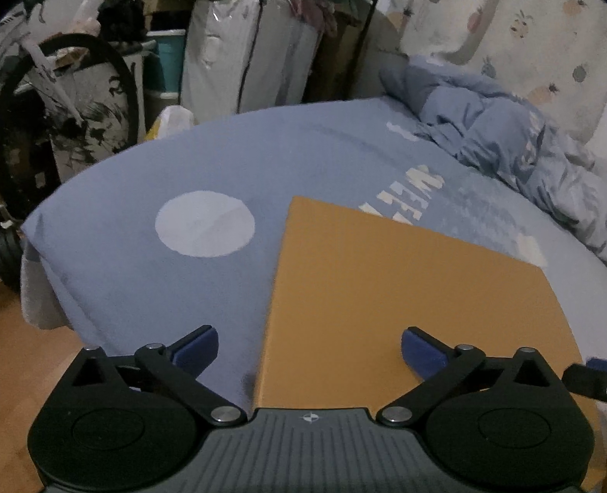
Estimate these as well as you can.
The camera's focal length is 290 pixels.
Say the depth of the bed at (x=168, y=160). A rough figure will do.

The camera is 34 cm from the bed at (x=168, y=160).

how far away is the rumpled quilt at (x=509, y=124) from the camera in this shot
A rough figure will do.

Roughly 60 cm from the viewpoint.

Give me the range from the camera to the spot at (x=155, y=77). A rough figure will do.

That's 98 cm.

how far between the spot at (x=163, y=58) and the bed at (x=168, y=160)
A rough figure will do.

Around 99 cm.

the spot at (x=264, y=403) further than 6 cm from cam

Yes.

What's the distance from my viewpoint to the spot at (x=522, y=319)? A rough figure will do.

18 cm from the camera.

